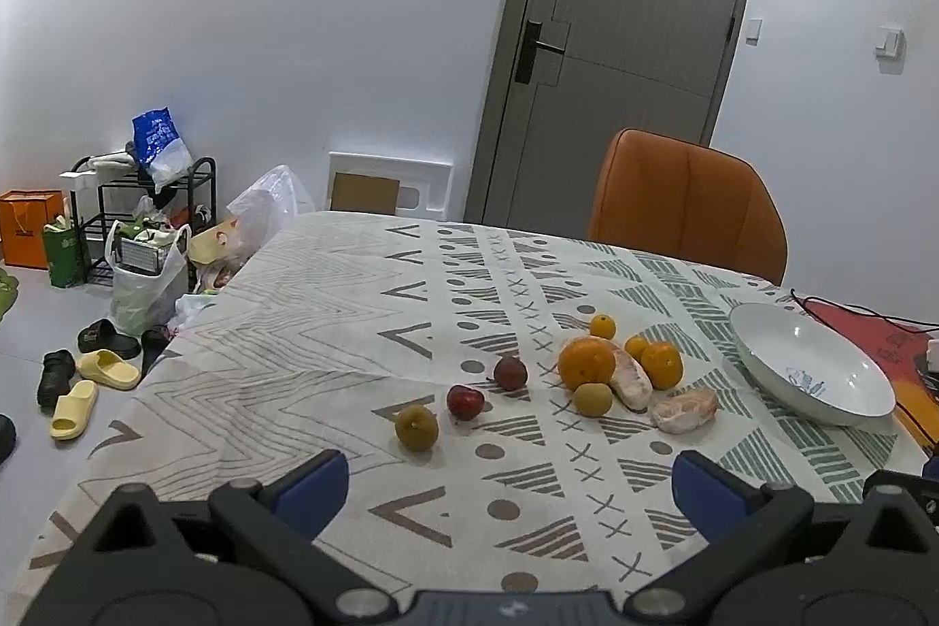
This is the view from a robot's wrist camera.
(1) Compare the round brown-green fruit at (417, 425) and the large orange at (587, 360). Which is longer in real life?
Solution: The large orange
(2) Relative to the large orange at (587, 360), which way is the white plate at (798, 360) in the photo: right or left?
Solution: Right
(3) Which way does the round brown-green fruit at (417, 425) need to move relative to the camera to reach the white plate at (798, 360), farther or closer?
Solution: Farther
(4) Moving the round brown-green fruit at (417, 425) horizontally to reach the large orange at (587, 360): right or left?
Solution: Right
